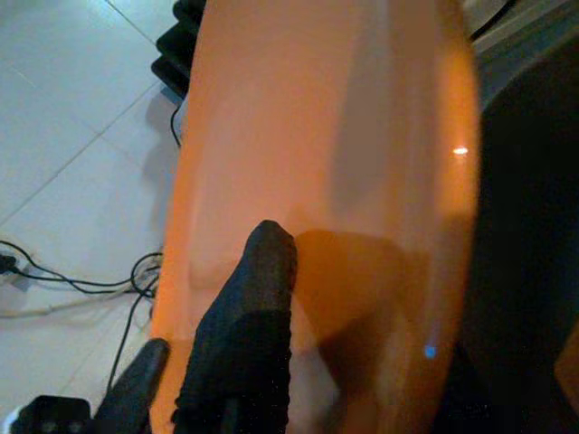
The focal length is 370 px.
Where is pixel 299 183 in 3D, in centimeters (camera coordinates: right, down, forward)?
(0.3, -0.9, 11.3)

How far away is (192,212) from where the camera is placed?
225 mm

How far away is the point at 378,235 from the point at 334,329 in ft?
0.088

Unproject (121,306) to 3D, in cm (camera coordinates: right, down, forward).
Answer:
(-35.5, 19.3, 75.1)

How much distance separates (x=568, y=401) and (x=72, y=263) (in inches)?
31.07

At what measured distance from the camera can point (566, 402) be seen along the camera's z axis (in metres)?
0.244

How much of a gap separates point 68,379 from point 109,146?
0.483 m

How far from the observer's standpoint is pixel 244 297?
0.068 metres

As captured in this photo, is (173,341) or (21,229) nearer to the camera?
(173,341)

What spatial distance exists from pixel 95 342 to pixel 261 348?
79.9 cm

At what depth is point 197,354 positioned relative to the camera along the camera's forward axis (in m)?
0.063

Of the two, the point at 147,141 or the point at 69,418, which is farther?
the point at 147,141

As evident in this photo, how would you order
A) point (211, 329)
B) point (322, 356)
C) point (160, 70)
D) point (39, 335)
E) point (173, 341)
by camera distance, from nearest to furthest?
point (211, 329) < point (322, 356) < point (173, 341) < point (39, 335) < point (160, 70)

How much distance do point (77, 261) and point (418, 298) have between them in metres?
0.809

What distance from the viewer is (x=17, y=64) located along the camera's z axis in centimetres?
74.0

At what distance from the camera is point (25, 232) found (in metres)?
0.693

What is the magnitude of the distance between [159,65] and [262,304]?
0.847 meters

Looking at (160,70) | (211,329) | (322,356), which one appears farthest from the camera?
(160,70)

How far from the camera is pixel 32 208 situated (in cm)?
70.5

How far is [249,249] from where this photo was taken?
8.3 cm

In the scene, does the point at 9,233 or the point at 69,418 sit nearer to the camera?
the point at 69,418

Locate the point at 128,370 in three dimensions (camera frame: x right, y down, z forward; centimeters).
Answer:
(-9.4, 9.1, 20.7)

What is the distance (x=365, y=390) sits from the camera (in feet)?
0.229
